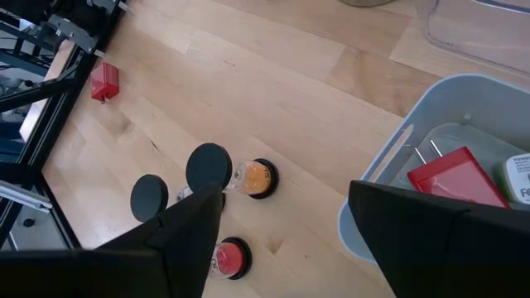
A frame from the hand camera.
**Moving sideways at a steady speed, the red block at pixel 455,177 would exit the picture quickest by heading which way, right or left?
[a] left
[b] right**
b

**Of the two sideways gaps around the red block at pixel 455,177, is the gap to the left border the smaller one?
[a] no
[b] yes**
a

